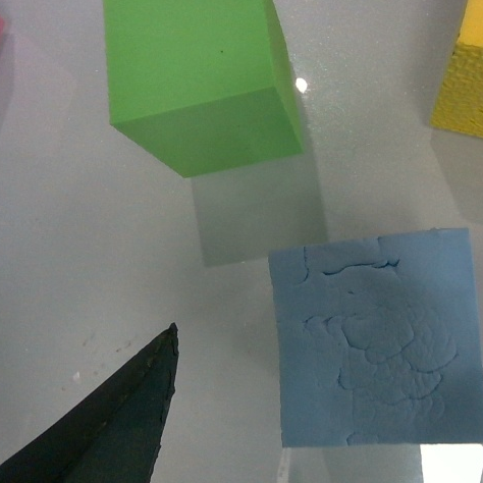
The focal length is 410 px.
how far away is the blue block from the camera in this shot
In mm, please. 117 mm
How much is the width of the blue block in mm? 56 mm
